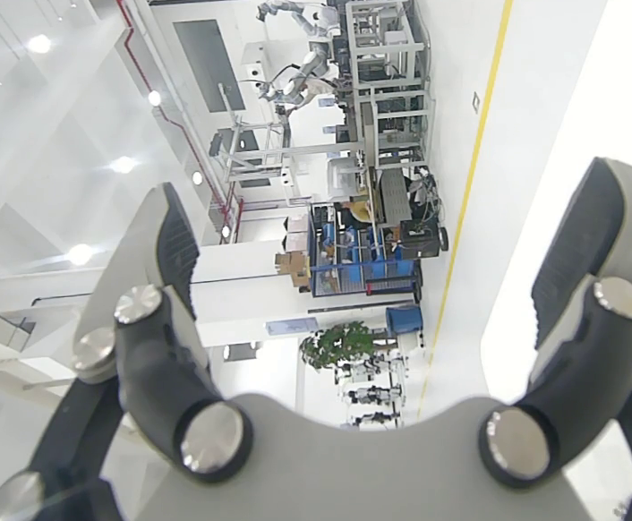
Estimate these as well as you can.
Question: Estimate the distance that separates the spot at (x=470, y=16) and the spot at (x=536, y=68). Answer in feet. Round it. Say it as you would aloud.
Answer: Three feet.

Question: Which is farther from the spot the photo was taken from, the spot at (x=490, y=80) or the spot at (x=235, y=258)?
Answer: The spot at (x=235, y=258).

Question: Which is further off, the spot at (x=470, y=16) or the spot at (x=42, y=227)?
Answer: The spot at (x=42, y=227).

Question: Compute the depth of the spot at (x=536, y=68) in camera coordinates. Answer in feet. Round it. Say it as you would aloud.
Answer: Five feet.

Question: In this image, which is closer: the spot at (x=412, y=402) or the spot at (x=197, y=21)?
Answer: The spot at (x=197, y=21).

